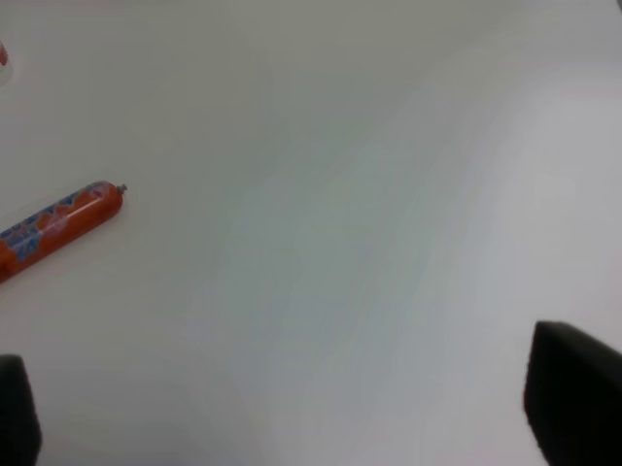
<question>Depth reading at the spot at (355, 145)?</question>
<answer>50.6 cm</answer>
<question>What distance is there between the spot at (352, 187) and the spot at (168, 402)?</question>
<answer>21.5 cm</answer>
<question>what is distance between the spot at (575, 184) and the spot at (329, 242)</question>
<answer>20.6 cm</answer>
<question>Is the spot at (575, 184) more distant from the camera than 20 cm? Answer yes or no.</question>
<answer>yes</answer>
<question>Which has more distance from the camera: the spot at (352, 187) or the spot at (168, 402)?</question>
<answer>the spot at (352, 187)</answer>
